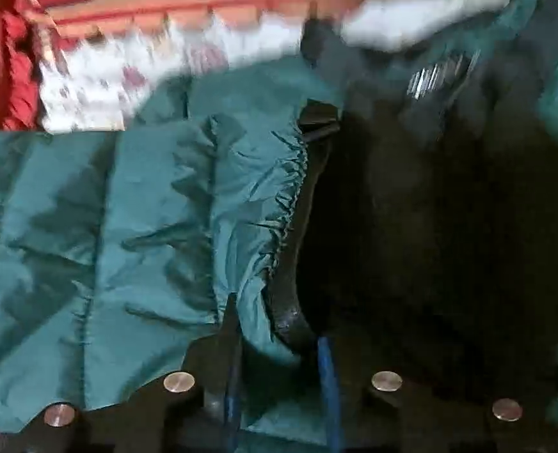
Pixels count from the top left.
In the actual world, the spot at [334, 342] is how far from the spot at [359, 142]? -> 10.8 centimetres
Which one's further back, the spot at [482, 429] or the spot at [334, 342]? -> the spot at [334, 342]
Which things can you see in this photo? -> A teal-green quilted garment with a black strip along its edge, dark fabric beside it, patterned white and red fabric behind, and dark gripper parts with round metal fasteners.
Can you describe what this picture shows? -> A slightly blurry close-up shows dark gripper parts in front of a puffy teal-green garment and dark fabric, with white and red patterned material in the background.
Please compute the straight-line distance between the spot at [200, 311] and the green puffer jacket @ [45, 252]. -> 7.1 centimetres
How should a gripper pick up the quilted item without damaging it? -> Pinch a thick fold of the fabric gently and lift slowly so the thin shell doesn't snag or tear.
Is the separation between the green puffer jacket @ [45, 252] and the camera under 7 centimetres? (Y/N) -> N
